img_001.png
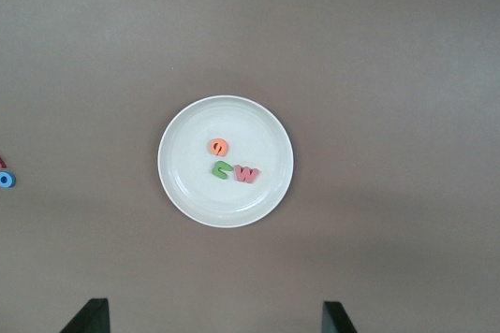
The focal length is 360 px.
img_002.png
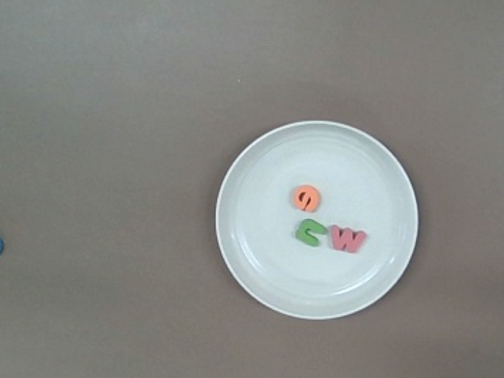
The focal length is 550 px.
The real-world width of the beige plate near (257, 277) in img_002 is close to 7.9 inches.
